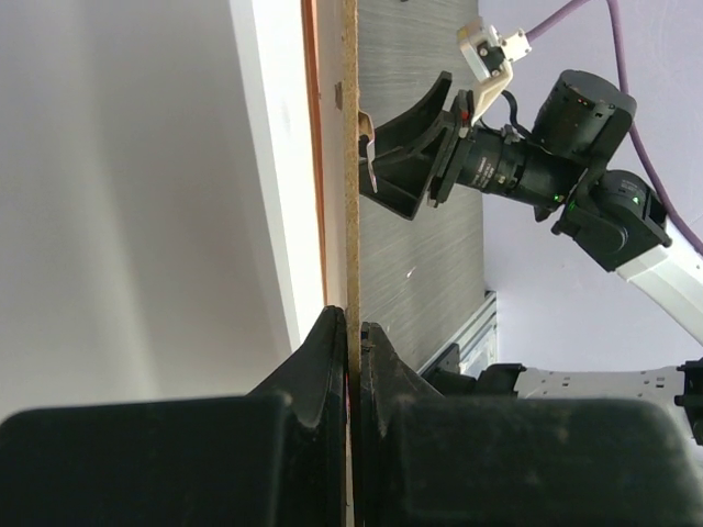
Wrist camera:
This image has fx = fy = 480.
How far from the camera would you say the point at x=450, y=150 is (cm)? around 39.1 centimetres
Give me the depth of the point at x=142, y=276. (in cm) around 33.0 centimetres
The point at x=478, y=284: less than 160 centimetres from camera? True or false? true
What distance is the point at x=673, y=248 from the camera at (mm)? around 400 millimetres
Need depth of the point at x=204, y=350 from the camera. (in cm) around 37.8 centimetres
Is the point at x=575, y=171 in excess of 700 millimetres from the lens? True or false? false
